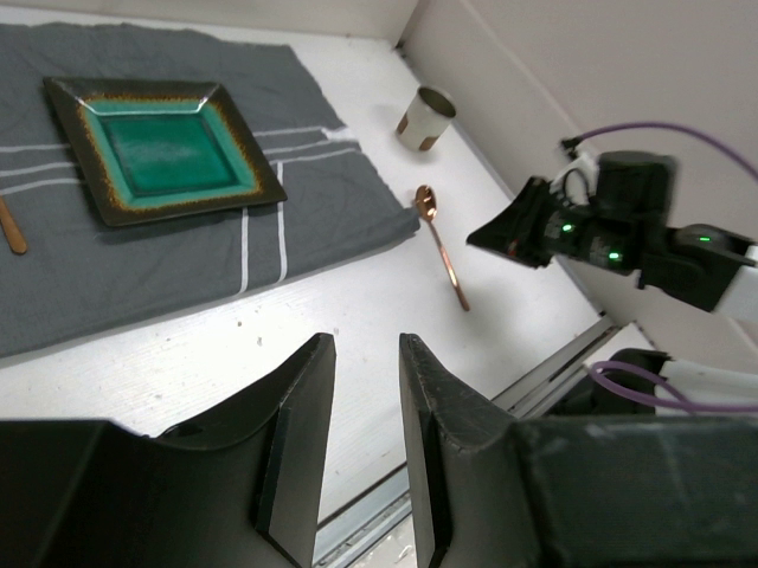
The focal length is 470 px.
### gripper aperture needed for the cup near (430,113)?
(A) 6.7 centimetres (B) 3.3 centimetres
(A) 6.7 centimetres

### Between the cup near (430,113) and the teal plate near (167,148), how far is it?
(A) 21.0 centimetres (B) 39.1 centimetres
(B) 39.1 centimetres

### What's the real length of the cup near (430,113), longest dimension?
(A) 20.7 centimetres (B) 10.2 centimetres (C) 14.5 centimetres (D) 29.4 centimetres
(B) 10.2 centimetres

